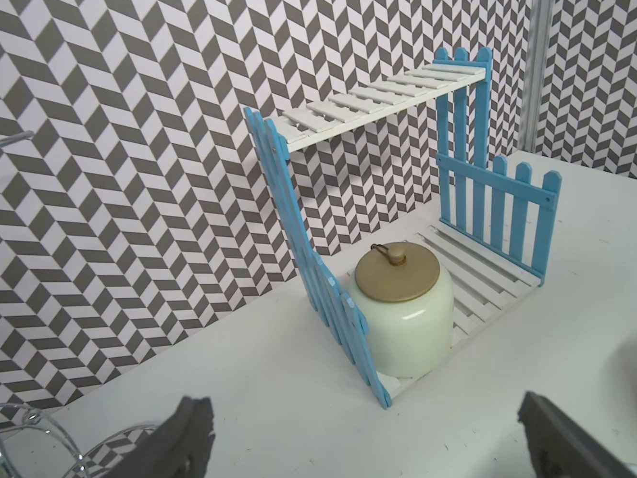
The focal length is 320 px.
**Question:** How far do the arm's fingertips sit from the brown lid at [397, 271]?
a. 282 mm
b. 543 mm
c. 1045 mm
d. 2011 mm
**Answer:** a.

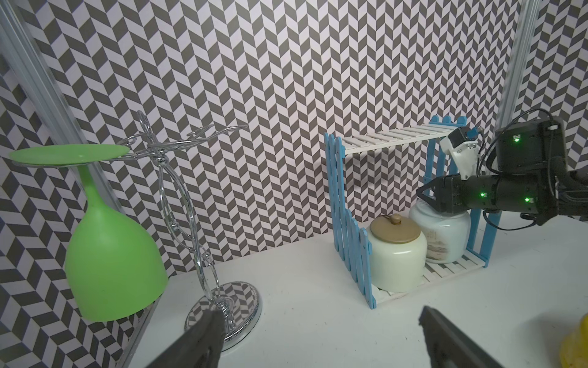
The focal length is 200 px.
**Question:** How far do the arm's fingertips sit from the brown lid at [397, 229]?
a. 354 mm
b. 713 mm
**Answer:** a.

